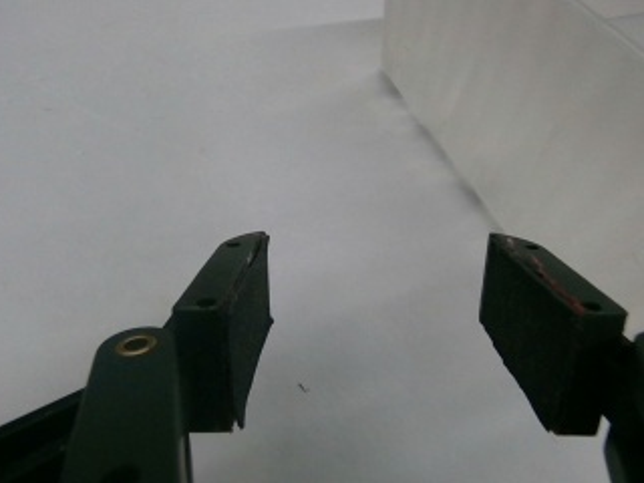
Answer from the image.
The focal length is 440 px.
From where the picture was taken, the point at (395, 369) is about 152 mm away.
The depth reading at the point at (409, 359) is 154 mm.
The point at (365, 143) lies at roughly 216 mm from the camera.
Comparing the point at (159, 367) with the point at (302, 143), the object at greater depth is the point at (302, 143).
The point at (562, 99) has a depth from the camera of 129 mm.
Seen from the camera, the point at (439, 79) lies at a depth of 192 mm.
